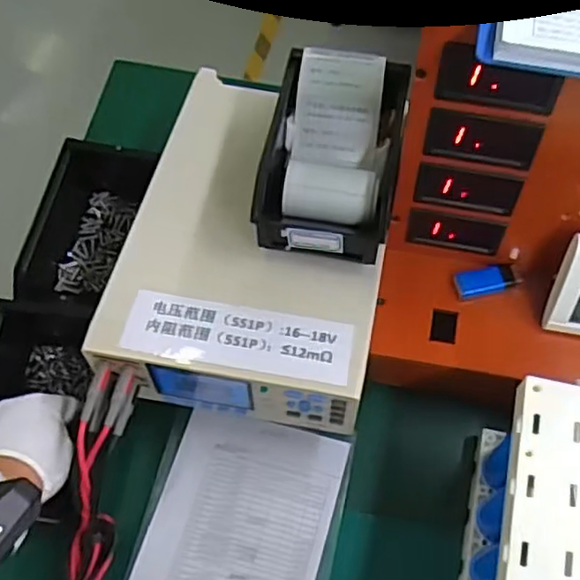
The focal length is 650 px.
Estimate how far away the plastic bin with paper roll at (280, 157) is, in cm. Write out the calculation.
Opposite edges: (313, 48), (280, 250)
Real span ~ 17.2 cm
Span in pixels = sqrt((313 - 280)**2 + (250 - 48)**2) = 205 px
Distance = focal length * real span / span in pixels = 650 * 17.2 / 205 = 54.5 cm
